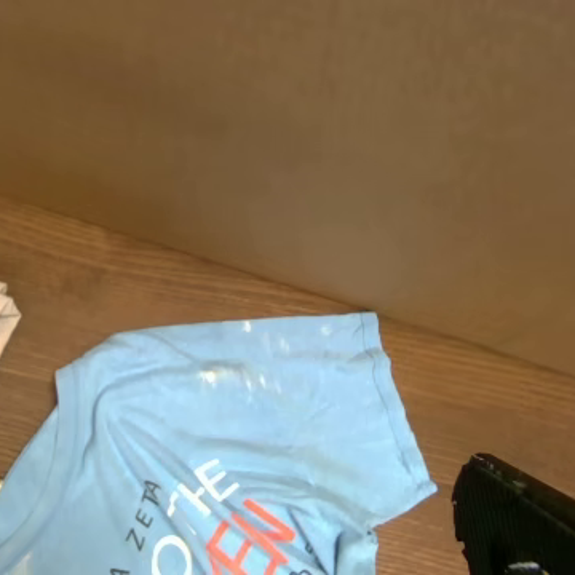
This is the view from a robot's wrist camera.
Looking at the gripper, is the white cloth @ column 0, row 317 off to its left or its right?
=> left
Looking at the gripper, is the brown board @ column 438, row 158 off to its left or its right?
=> right
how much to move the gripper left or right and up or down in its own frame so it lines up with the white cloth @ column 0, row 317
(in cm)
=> 17.8 cm left, 13.8 cm down
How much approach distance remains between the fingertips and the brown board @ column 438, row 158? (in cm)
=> 28.2 cm
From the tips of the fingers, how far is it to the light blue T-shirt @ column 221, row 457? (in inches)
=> 14.6 in
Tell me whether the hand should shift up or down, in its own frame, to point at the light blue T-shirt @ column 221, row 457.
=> down
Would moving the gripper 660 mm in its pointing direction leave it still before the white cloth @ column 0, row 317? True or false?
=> false
